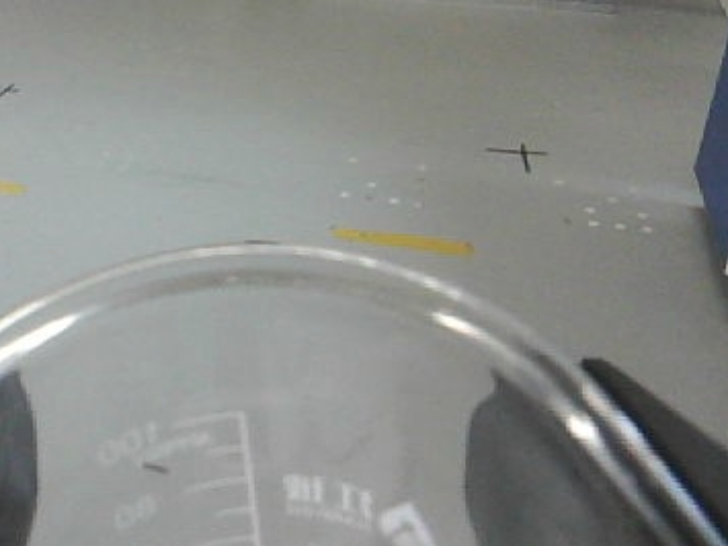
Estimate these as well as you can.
**Question:** What distance is the point at (357, 198) from the camera at?
**Answer:** roughly 2.18 metres

**Question:** What depth would a depth sensor at the camera report for the point at (91, 214)?
**Answer:** roughly 2.05 metres

**Question:** I want to know how far the point at (105, 31) is from the camera.
**Answer:** roughly 2.83 metres

**Question:** What's the range from the camera to the point at (230, 163)?
**Answer:** roughly 2.26 metres

**Question:** The point at (513, 196) — depth?
**Answer:** roughly 2.24 metres

**Question:** At what distance from the camera does the point at (655, 3) appear?
**Answer:** roughly 3.28 metres

**Question:** Determine the distance from the point at (91, 214) to the point at (357, 198).
**Answer:** roughly 0.57 metres

